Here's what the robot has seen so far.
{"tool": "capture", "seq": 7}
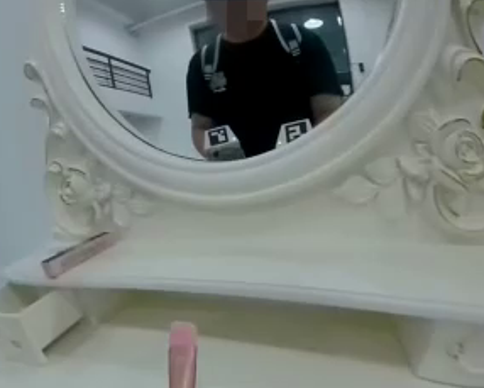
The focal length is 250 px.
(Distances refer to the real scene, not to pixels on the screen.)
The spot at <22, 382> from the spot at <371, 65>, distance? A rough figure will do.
0.53 m
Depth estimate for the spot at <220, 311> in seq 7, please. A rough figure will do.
0.31 m
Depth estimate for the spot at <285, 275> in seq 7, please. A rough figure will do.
0.22 m
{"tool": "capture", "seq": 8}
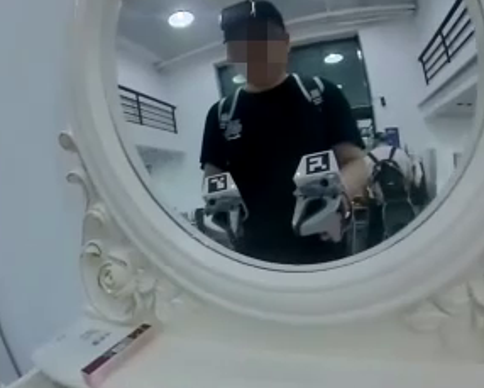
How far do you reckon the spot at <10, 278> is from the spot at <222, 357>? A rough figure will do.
0.68 m
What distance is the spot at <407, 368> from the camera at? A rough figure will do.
0.22 m
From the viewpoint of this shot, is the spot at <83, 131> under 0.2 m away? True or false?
false
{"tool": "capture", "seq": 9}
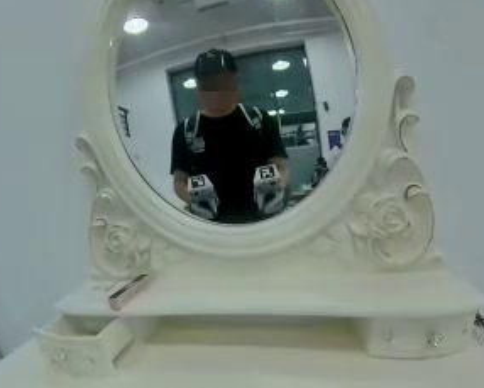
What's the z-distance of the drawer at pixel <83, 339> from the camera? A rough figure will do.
0.28 m
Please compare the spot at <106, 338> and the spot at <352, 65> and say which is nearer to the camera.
the spot at <106, 338>
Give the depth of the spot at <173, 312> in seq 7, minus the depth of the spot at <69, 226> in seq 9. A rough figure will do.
-0.23 m
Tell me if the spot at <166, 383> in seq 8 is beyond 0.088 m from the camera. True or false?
true
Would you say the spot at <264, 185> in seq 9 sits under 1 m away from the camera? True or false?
true
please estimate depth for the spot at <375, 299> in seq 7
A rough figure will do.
0.17 m
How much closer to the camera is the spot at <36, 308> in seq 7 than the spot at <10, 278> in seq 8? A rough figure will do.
0.30 m
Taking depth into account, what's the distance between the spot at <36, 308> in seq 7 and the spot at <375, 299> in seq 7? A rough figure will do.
0.35 m
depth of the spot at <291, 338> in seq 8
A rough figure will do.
0.26 m
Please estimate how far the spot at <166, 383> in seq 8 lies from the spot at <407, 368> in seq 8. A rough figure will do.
0.26 m
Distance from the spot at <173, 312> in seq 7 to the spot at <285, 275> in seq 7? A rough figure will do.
0.18 m
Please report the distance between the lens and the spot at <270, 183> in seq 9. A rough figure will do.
0.47 m
